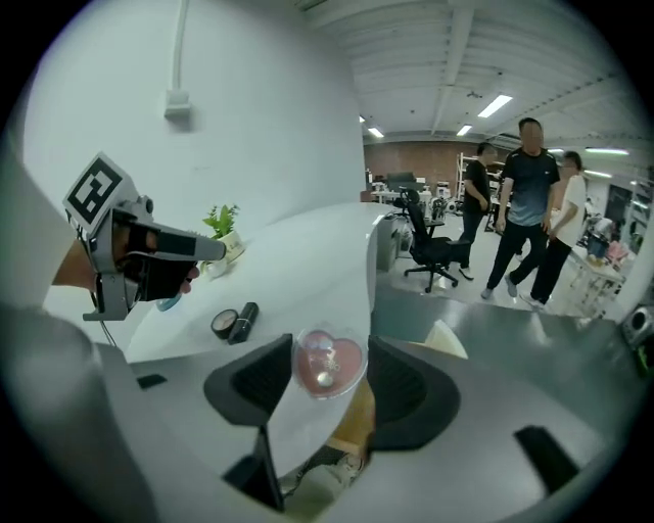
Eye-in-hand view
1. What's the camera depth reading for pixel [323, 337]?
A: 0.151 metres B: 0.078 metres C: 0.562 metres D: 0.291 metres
B
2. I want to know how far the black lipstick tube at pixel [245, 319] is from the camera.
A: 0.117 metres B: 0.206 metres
B
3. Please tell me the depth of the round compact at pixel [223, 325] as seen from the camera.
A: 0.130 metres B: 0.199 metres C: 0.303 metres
B
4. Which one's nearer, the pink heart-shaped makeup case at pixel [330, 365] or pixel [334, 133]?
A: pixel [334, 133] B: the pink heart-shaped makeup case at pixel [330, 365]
B
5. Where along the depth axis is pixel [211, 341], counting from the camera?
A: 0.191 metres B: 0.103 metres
A
